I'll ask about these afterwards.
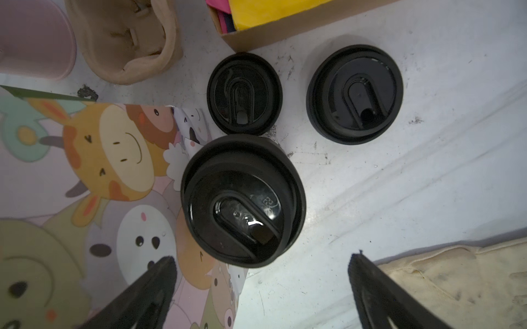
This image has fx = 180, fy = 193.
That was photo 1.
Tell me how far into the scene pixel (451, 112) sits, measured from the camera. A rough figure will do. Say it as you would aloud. One hundred ninety-one millimetres.
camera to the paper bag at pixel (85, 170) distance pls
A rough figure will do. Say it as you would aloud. Eighty-nine millimetres.
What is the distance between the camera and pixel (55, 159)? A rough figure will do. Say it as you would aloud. Eighty millimetres.
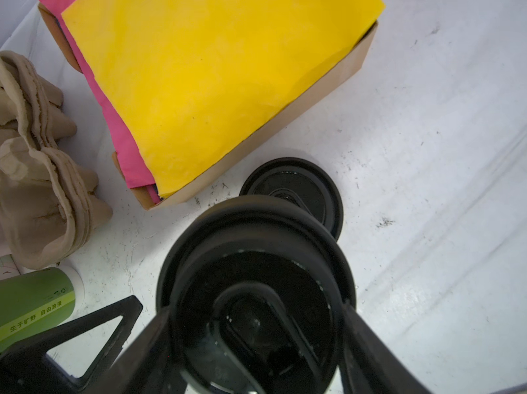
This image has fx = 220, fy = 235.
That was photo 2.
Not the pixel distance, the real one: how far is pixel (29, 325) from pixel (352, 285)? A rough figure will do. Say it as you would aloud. Three hundred twenty millimetres.
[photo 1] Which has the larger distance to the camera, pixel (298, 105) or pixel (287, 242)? Pixel (298, 105).
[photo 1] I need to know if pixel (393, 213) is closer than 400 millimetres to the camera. Yep.
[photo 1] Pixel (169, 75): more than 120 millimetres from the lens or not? Yep.
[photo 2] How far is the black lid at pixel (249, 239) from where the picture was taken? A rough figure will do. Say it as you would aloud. Eighty-one millimetres.
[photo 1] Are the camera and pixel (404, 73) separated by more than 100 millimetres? Yep.
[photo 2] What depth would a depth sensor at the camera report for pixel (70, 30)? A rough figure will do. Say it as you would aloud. One hundred ninety-one millimetres.
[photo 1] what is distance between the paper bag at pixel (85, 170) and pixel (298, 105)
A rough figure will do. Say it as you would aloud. One hundred eighty-eight millimetres.
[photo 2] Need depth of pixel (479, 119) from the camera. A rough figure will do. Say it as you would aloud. One hundred seventy-one millimetres.
